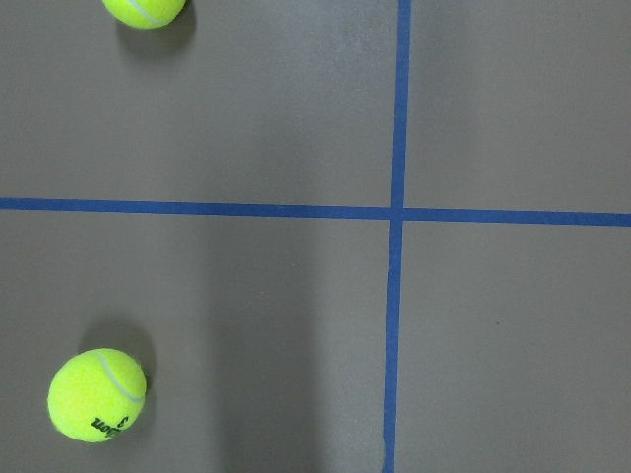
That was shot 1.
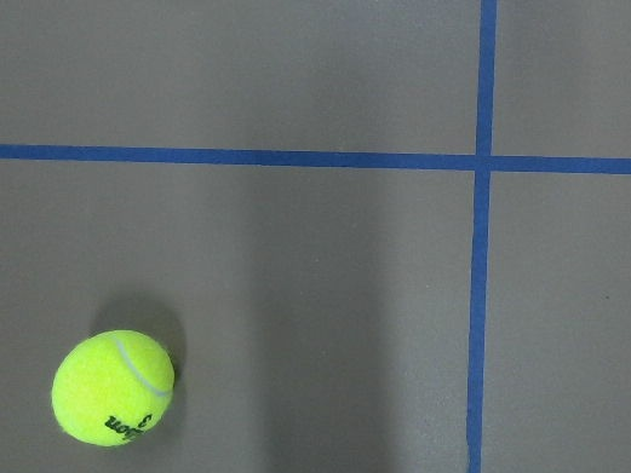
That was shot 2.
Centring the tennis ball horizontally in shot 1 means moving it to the right.
